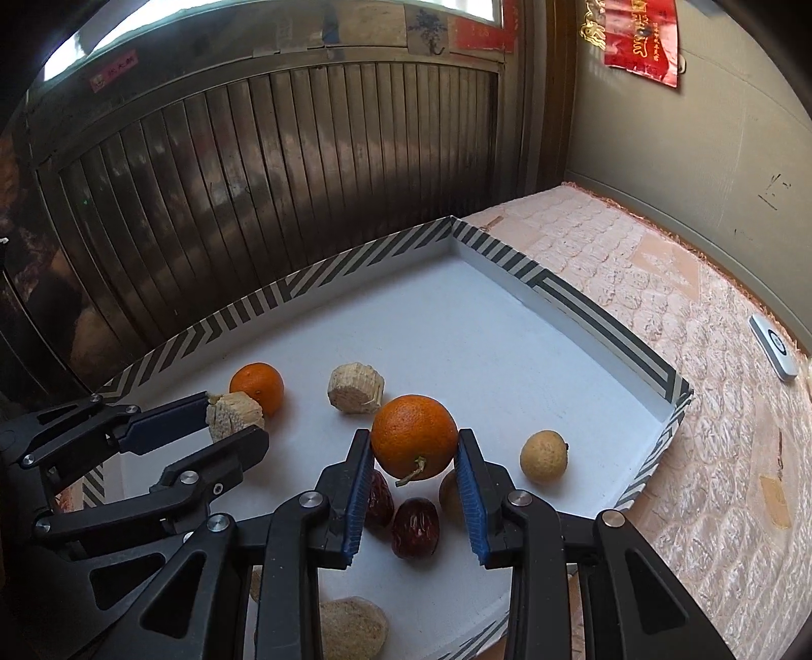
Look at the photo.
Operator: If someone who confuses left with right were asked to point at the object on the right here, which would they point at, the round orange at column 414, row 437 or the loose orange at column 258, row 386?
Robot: the loose orange
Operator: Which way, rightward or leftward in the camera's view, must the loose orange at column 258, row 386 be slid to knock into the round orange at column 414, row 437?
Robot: rightward
